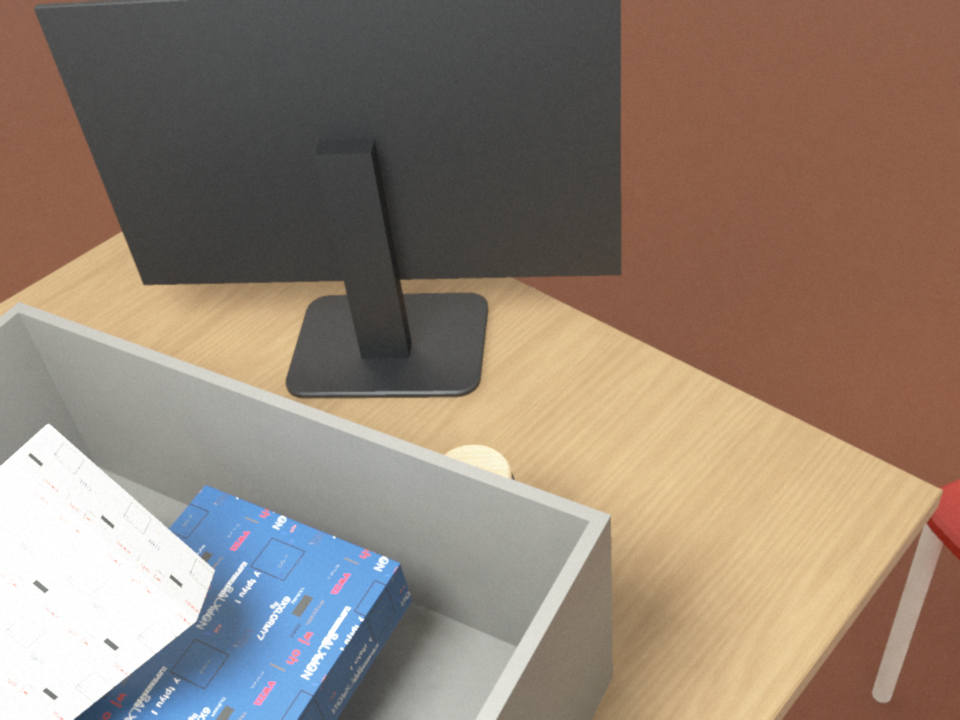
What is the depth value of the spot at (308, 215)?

The camera is 111.2 cm from the spot at (308, 215).

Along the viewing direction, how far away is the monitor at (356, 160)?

I'd say 102.9 cm.

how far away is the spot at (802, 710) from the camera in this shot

Roughly 165.1 cm.

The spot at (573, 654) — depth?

77.4 cm or so.

